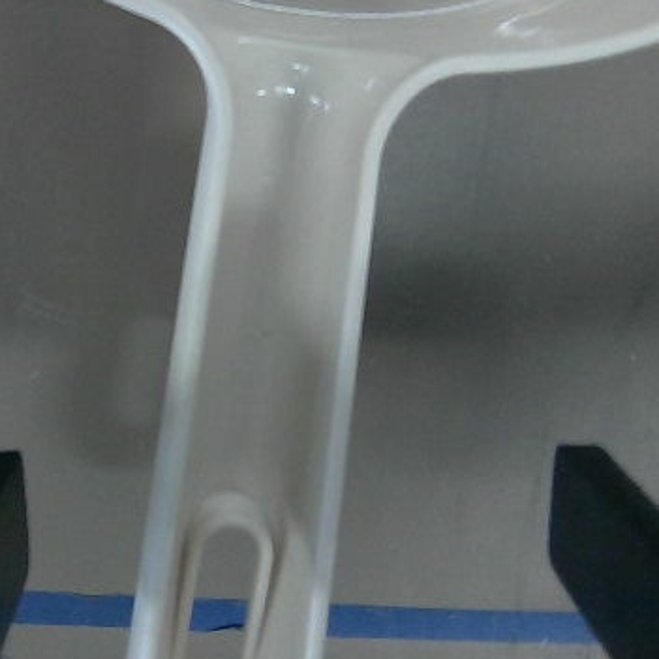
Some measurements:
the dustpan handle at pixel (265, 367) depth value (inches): 6
